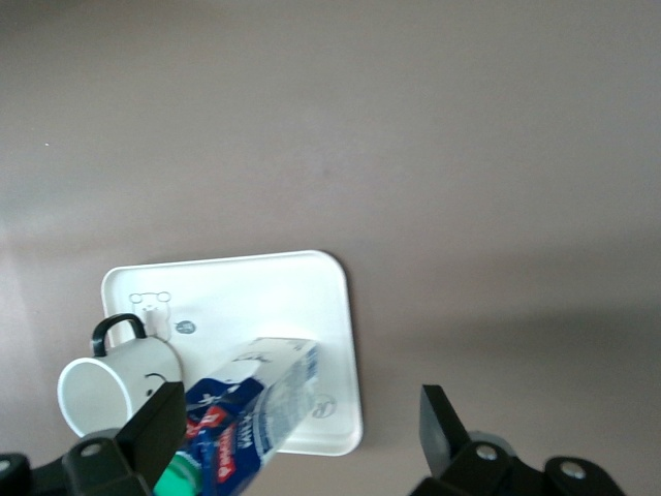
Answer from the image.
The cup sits 46.7 cm from the camera.
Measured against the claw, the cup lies left.
